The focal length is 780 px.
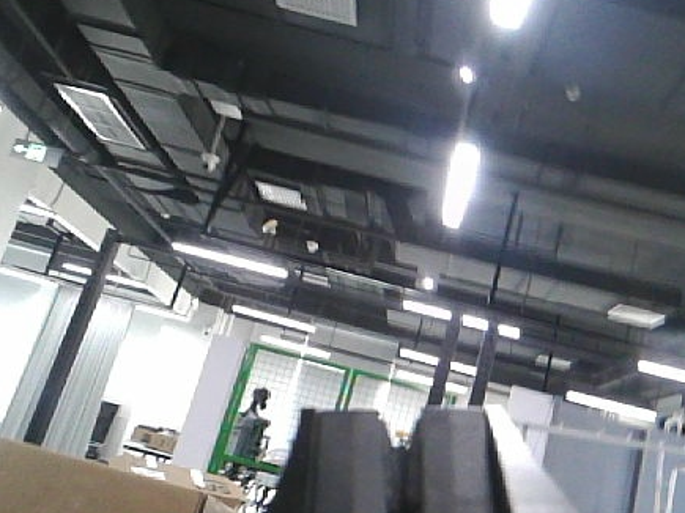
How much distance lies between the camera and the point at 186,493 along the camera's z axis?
1.005m

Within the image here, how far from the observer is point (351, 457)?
95 millimetres

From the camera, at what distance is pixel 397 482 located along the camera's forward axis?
94 mm

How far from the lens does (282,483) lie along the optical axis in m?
0.091

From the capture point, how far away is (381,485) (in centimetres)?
9.1

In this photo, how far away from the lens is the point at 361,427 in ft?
0.329

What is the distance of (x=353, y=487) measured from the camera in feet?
0.297

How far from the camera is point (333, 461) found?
0.094 m
